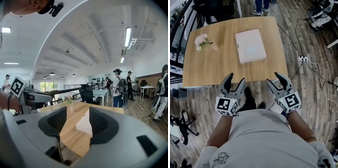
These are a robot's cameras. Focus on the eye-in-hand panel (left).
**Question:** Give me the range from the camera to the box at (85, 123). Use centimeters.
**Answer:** 38.6 cm

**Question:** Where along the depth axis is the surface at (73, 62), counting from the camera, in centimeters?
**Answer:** 523.9 cm

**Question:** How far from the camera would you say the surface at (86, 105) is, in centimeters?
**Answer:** 92.5 cm

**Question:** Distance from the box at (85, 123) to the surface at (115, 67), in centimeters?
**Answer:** 622.5 cm

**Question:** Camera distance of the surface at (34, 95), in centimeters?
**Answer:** 13.2 cm

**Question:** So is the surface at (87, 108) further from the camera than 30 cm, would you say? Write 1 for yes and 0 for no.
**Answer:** 1

